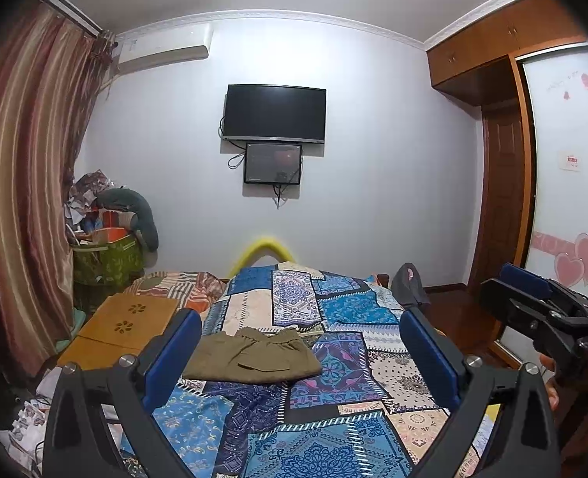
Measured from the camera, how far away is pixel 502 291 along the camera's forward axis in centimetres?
8.1

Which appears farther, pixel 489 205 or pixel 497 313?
pixel 489 205

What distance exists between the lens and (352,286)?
96.7cm

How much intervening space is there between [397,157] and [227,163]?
4.511 ft

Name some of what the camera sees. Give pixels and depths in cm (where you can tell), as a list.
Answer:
- wooden lap table (124,326): 65.5 cm
- TV (274,114): 155.0 cm
- wardrobe (564,166)
- striped curtains (27,186)
- blue patchwork bedspread (319,439): 28.0 cm
- grey bag (409,283): 179.0 cm

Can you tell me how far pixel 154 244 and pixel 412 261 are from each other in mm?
2248

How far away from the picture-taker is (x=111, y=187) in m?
1.481

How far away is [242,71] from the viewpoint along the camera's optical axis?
1.504 meters

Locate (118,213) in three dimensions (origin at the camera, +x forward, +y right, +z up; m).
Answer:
(1.414, -1.295, 0.191)

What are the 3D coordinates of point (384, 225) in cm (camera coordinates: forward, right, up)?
(192.2, 76.9, 11.4)

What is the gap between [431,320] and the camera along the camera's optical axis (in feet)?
5.366

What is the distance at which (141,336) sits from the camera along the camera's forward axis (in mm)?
631

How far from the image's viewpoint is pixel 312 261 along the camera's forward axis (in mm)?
1914

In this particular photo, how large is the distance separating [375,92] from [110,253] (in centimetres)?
233.0

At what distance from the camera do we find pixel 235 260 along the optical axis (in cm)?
182.7

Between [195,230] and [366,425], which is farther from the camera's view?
[195,230]

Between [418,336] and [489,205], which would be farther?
[489,205]

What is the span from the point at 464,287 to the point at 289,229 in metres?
2.070
